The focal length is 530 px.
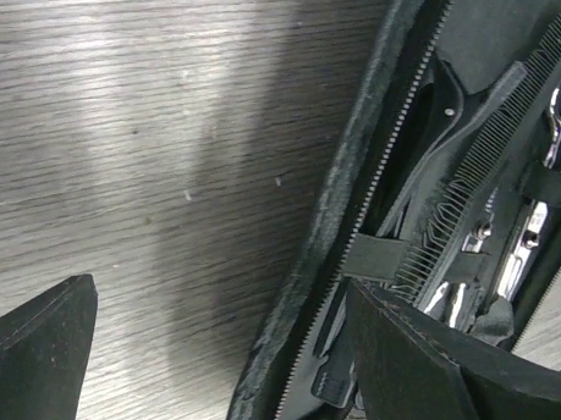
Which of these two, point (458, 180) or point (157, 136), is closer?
point (157, 136)

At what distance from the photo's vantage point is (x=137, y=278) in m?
0.175

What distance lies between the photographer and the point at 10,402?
8.6cm

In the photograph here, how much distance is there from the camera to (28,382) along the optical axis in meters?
0.095

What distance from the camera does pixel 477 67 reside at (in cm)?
20.9

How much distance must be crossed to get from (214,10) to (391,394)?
0.118 m

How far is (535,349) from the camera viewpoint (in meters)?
0.330

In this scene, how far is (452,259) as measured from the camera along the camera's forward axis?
0.238 m

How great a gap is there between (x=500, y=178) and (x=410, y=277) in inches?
2.38

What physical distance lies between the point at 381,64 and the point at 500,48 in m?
0.090

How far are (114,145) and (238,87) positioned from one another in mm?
45

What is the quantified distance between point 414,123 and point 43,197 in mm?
120

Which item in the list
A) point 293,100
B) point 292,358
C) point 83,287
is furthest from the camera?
point 293,100

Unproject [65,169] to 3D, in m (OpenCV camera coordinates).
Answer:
(-0.063, -0.012, 0.150)

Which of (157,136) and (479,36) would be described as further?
(479,36)

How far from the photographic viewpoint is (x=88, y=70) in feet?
0.475

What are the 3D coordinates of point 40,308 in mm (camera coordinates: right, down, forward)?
(-51, 21, 107)

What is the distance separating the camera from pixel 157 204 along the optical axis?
0.556 feet

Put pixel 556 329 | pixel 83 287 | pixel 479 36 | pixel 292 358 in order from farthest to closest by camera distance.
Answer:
pixel 556 329 > pixel 479 36 > pixel 292 358 > pixel 83 287

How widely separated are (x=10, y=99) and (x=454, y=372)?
4.94 inches

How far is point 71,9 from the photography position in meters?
0.138

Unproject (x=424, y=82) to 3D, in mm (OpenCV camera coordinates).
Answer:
(46, -41, 176)

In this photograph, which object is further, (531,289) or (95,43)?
(531,289)
